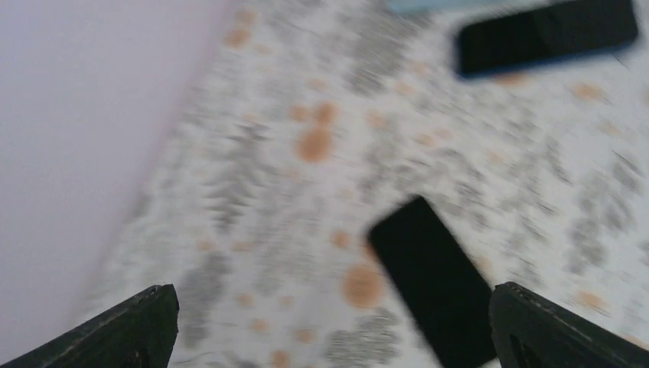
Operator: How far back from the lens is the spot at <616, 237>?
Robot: ~0.248 metres
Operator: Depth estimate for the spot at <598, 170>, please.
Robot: ~0.265 metres
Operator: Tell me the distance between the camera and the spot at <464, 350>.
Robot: ~0.268 metres
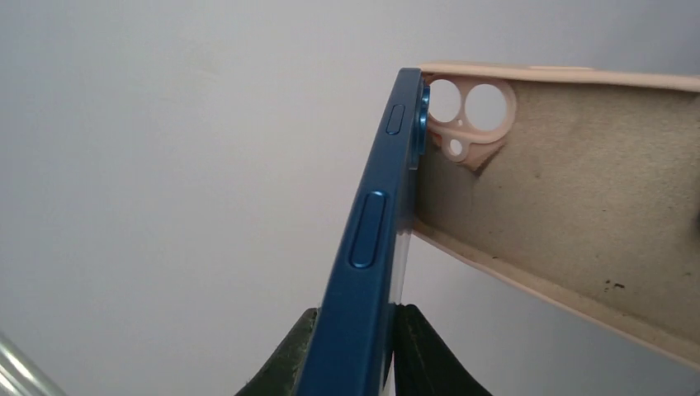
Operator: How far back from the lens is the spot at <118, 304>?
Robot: ~0.477 metres
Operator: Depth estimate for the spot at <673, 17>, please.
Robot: ~0.350 metres
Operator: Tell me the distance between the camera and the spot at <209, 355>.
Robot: ~0.468 metres
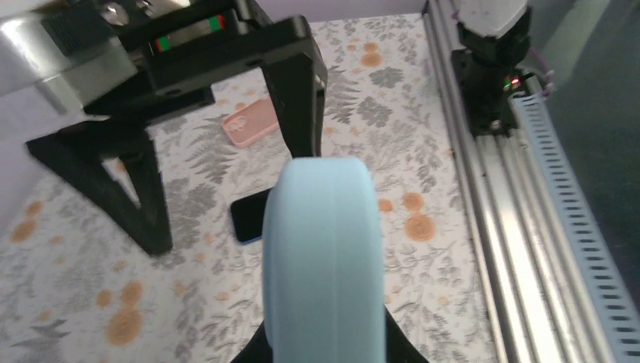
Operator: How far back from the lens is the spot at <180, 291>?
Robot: ~0.425 metres
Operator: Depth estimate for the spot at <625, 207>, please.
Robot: ~0.410 metres
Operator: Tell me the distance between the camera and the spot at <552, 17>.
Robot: ~0.628 metres
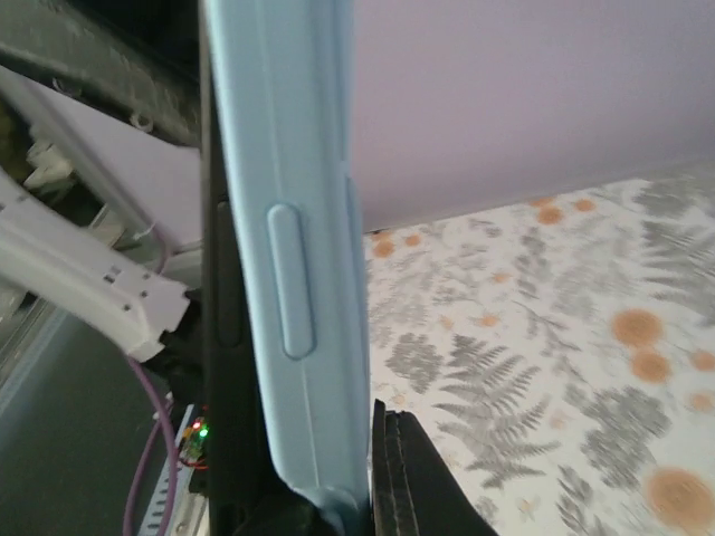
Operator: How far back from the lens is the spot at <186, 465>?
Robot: ~0.489 metres
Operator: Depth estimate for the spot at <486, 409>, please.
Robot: ~0.424 metres
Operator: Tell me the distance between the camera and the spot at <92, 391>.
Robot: ~0.641 metres
